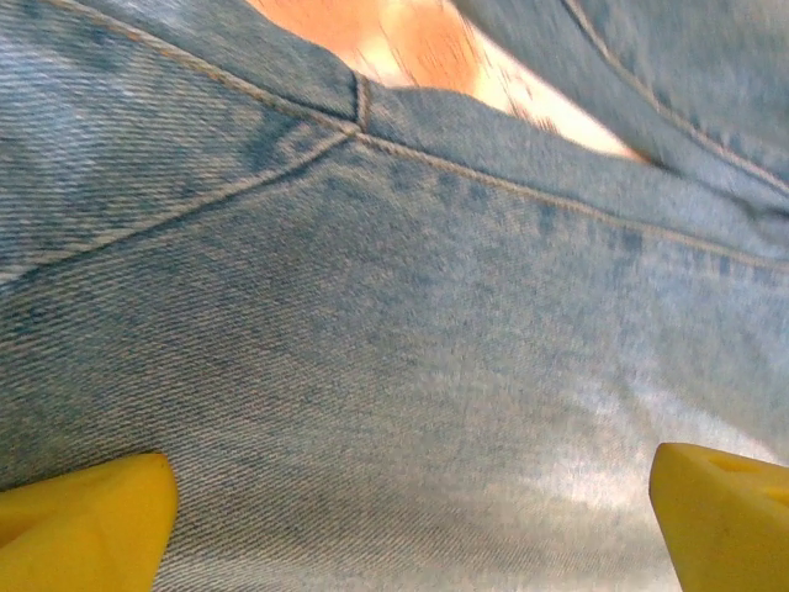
In normalised coordinates running from -1 at the right edge to +1 at the left edge, is the stitched hem located at (674, 116)'s horizontal coordinate negative or positive?
negative
After a horizontal flip (left swapped with right), which half of the image would the stitched hem located at (674, 116) be in, right or left?
left
